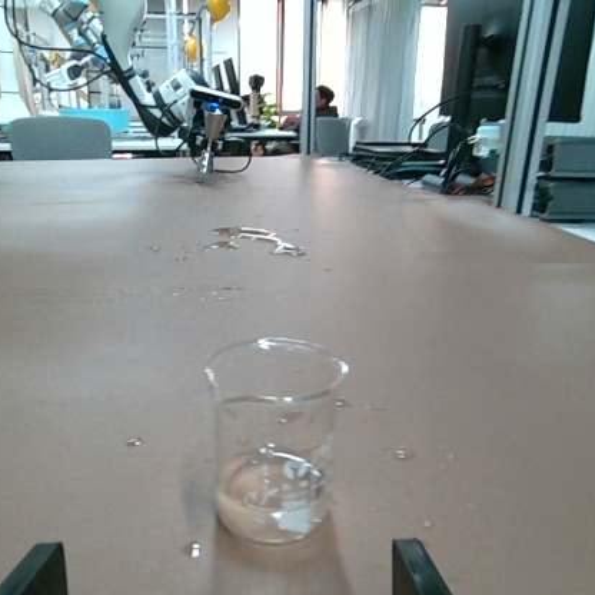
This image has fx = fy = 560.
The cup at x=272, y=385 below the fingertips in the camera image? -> No.
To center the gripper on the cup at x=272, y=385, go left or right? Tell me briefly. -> To bring the tool in line with the cup at x=272, y=385, nudge it right.
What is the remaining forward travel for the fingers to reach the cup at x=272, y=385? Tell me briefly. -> Along the tool axis, the cup at x=272, y=385 sits beyond the tool tip by 162 mm.
